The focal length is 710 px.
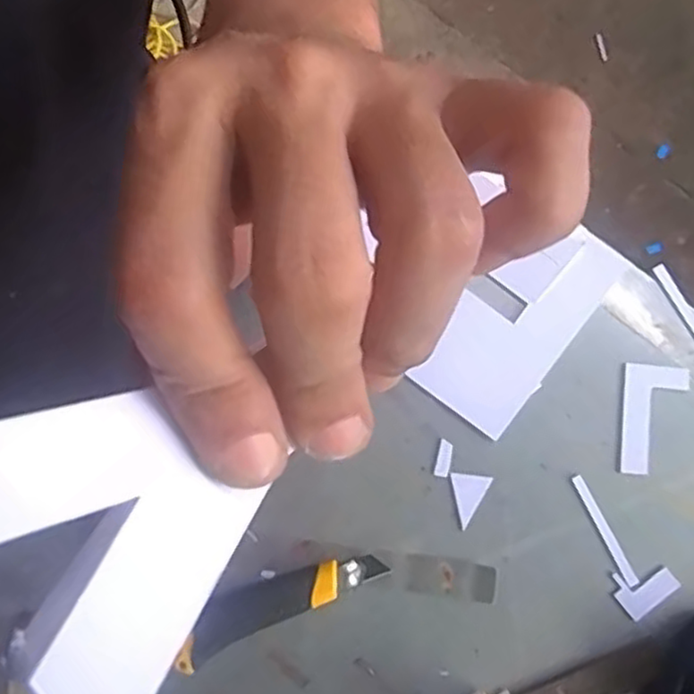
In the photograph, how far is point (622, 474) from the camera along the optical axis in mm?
536

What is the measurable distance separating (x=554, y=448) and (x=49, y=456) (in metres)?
0.462

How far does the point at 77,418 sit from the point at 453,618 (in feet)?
1.457

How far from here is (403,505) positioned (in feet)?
1.753

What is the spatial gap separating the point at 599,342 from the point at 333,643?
302 mm

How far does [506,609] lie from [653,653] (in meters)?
0.109

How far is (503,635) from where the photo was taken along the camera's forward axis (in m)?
0.520

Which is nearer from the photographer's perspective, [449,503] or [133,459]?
[133,459]

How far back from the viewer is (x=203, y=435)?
13.9cm

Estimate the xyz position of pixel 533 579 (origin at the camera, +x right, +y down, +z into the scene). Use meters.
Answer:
(0.138, 0.172, 0.526)

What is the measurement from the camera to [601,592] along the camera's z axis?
0.525 m

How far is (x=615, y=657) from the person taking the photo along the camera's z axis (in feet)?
1.698

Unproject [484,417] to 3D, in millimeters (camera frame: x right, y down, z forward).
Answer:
(105, 54, 543)

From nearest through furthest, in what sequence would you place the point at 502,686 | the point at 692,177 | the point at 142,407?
the point at 142,407 < the point at 502,686 < the point at 692,177

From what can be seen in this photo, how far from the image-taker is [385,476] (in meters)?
0.538

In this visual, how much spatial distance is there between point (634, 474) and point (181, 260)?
494 mm

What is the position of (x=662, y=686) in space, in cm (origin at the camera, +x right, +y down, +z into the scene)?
(22.5, 24.2, 50.8)

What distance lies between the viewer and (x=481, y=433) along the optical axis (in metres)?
0.542

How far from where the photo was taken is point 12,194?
0.256m

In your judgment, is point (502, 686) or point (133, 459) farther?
point (502, 686)

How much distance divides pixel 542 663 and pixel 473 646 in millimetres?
51

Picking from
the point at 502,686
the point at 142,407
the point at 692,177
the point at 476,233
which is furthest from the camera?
the point at 692,177
